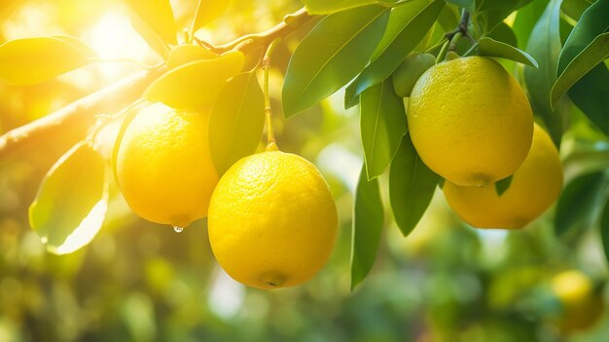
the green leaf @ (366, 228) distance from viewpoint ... 65cm
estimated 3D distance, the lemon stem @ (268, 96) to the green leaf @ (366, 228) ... 12cm
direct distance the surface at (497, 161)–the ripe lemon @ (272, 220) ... 11cm
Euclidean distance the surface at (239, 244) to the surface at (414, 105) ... 11cm
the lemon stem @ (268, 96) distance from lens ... 57cm
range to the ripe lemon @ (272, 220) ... 52cm
